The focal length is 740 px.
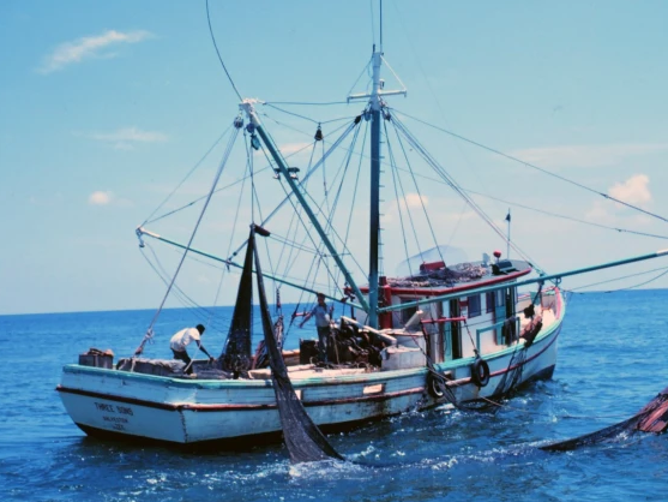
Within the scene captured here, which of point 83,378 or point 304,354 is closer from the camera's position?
point 83,378

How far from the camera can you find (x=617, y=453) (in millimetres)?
14255

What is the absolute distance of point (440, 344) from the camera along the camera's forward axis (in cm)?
1952

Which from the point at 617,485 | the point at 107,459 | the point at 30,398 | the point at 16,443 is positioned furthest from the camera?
the point at 30,398

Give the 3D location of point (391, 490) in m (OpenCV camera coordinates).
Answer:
(0.95, 3.94, 12.13)

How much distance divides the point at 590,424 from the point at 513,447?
4292 mm

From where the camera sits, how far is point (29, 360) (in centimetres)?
5148

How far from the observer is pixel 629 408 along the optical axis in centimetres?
2079

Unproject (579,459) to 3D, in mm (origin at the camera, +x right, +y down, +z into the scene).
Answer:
(4712, 3994, 13918)

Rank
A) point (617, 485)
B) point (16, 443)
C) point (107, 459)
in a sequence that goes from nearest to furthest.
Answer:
point (617, 485) → point (107, 459) → point (16, 443)

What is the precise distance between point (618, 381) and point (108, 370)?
19629mm

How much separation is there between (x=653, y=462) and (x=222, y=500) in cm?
793

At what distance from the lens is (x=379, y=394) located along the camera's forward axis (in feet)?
55.0

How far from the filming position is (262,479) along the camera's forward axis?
1288cm

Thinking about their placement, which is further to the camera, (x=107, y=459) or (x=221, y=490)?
(x=107, y=459)

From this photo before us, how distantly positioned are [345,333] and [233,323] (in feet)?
12.1

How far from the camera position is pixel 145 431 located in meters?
14.7

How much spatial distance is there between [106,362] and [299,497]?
581cm

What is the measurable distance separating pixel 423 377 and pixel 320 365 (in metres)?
2.51

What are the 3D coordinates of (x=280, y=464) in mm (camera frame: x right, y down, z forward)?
(-1001, 3985, 13930)

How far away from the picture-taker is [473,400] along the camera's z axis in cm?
1942

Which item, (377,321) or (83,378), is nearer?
(83,378)

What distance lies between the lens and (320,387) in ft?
51.7
